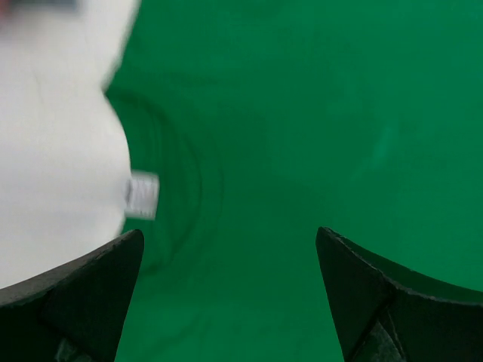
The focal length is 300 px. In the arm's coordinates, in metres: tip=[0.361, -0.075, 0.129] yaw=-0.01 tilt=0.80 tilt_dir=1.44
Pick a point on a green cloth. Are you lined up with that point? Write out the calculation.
Green cloth: pixel (285, 118)
Going straight down, the gripper lands at: (217, 203)
Gap right in the image ≈ 0.062 m
Gap up in the image ≈ 0.079 m
Image right, in the arm's axes = (cos(yaw), sin(yaw)) = (cos(-0.01), sin(-0.01)) = (1.000, -0.010)
Image up, in the arm's axes = (-sin(yaw), cos(yaw)) = (0.010, 1.000)
Move = gap right · image right + gap up · image up = 0.062 · (1.000, -0.010) + 0.079 · (0.010, 1.000) = (0.063, 0.078) m
Goal = tip + move = (0.361, -0.075) + (0.063, 0.078) = (0.424, 0.003) m
Distance to move = √(0.063² + 0.078²) = 0.100 m
Lined up (within 0.02 m)? 0.100 ≥ 0.02, so no
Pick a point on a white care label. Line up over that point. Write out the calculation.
White care label: pixel (143, 185)
Going straight down, the gripper lands at: (217, 203)
Gap right in the image ≈ -0.064 m
Gap up in the image ≈ 0.017 m
Image right, in the arm's axes = (cos(yaw), sin(yaw)) = (cos(-0.01), sin(-0.01)) = (1.000, -0.010)
Image up, in the arm's axes = (-sin(yaw), cos(yaw)) = (0.010, 1.000)
Move = gap right · image right + gap up · image up = -0.064 · (1.000, -0.010) + 0.017 · (0.010, 1.000) = (-0.064, 0.018) m
Goal = tip + move = (0.361, -0.075) + (-0.064, 0.018) = (0.297, -0.057) m
Distance to move = √((-0.064)² + 0.018²) = 0.066 m
Lined up to begin with (within 0.02 m)? 0.066 ≥ 0.02, so no
